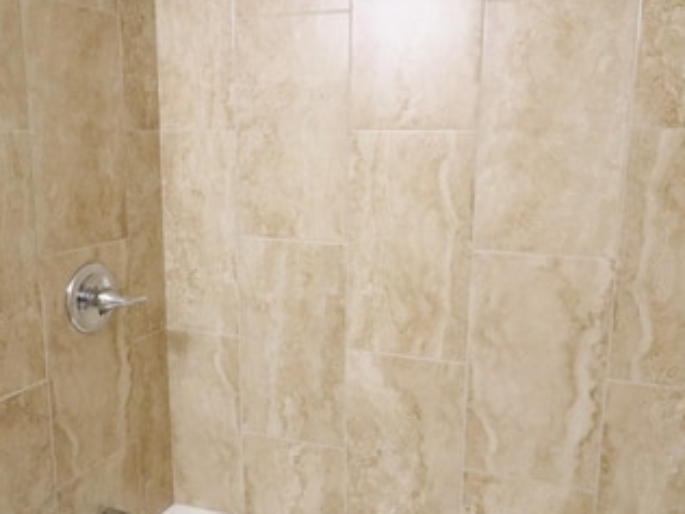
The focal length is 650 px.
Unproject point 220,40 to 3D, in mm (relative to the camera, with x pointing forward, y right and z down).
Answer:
(1631, -306, -536)

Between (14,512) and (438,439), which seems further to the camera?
(438,439)

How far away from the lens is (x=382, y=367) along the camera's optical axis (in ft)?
5.30

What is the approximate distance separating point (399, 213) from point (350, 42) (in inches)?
16.1

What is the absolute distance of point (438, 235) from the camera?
4.98 feet

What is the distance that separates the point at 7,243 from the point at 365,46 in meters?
0.87

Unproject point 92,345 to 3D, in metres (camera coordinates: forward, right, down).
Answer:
(1.49, -0.58, 0.21)

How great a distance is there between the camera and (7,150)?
4.01 feet

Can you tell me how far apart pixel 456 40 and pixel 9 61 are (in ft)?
2.97

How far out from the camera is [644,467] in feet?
4.76

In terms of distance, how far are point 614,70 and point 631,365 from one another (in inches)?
24.4

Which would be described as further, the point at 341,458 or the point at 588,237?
the point at 341,458

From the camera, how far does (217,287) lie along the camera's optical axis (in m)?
1.74

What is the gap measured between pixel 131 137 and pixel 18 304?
0.53m

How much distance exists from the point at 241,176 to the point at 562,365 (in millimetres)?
890

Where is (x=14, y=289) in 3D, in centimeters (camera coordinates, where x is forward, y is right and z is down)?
(125, -64, 6)

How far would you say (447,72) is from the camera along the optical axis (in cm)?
146

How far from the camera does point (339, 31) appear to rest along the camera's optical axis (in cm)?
153

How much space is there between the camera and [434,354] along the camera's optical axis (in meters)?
1.56

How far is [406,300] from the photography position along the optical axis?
157 cm
